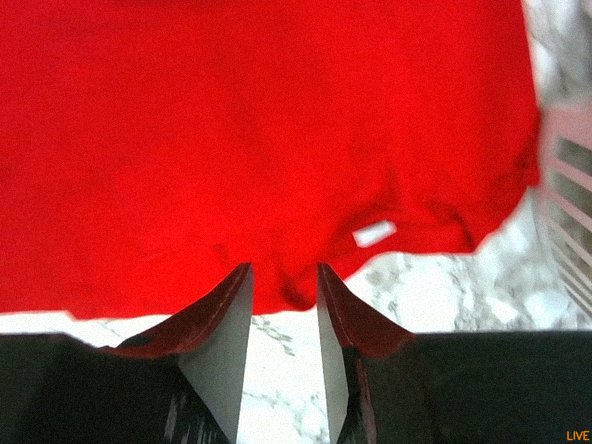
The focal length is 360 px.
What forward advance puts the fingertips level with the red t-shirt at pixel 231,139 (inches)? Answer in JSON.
{"result_in": 4.0}

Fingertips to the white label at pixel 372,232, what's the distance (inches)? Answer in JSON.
{"result_in": 4.9}

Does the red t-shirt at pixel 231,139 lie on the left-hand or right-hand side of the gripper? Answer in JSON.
{"result": "left"}

